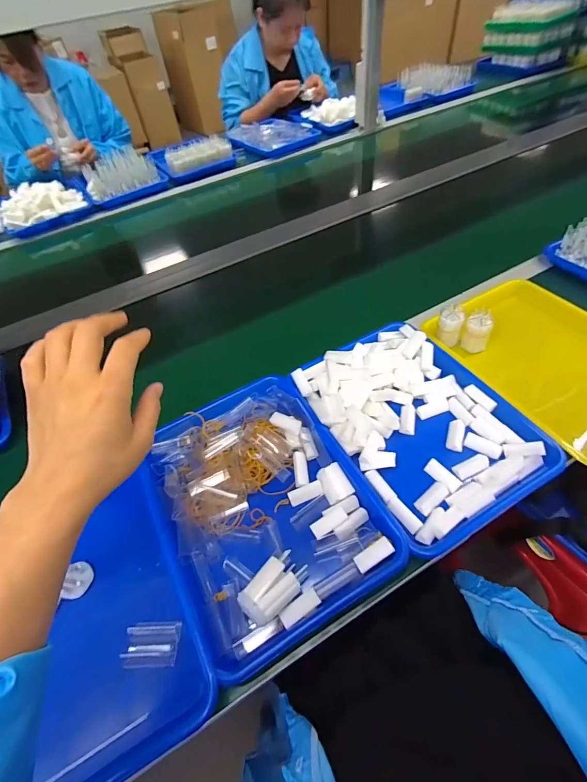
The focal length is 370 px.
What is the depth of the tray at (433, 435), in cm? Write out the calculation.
Opposite edges: (365, 337), (494, 516)
Physical span: about 31.4 cm
Span in pixels = sqrt((494 - 365)^2 + (516 - 337)^2) = 221 px
Depth = focal length * physical span / span in pixels = 370 * 31.4 / 221 = 52.6 cm
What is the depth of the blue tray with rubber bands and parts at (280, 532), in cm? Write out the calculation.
Opposite edges: (172, 423), (317, 629)
Physical span: about 32.4 cm
Span in pixels = sqrt((317 - 172)^2 + (629 - 423)^2) = 252 px
Depth = focal length * physical span / span in pixels = 370 * 32.4 / 252 = 47.6 cm
